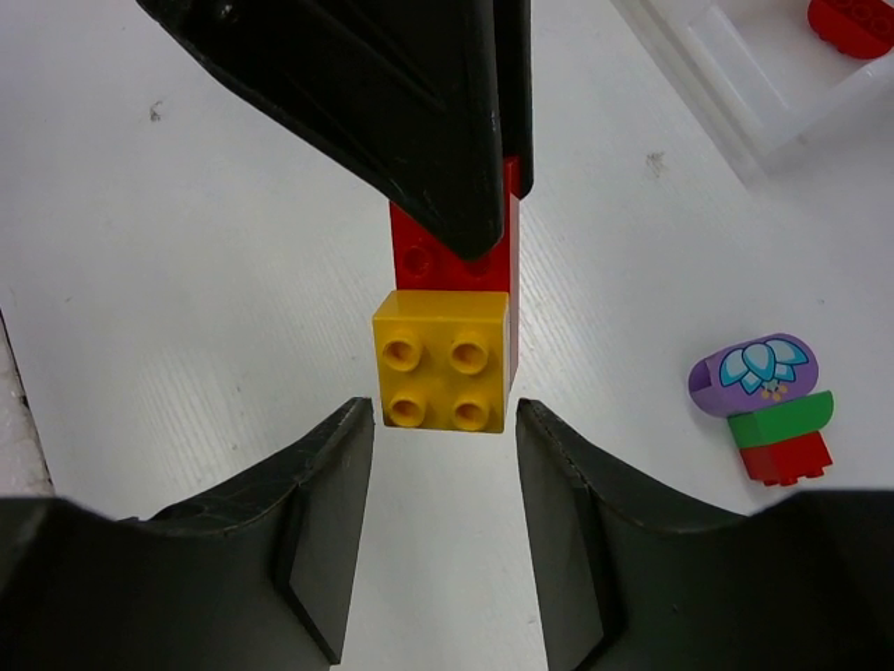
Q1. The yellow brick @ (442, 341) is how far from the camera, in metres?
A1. Somewhere near 0.128 m.

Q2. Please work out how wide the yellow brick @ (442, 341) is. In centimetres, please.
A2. It's about 3.0 cm across.

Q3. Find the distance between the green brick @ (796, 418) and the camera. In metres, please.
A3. Its depth is about 0.300 m.

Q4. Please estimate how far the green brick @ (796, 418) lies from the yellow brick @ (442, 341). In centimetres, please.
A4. 26.4 cm or so.

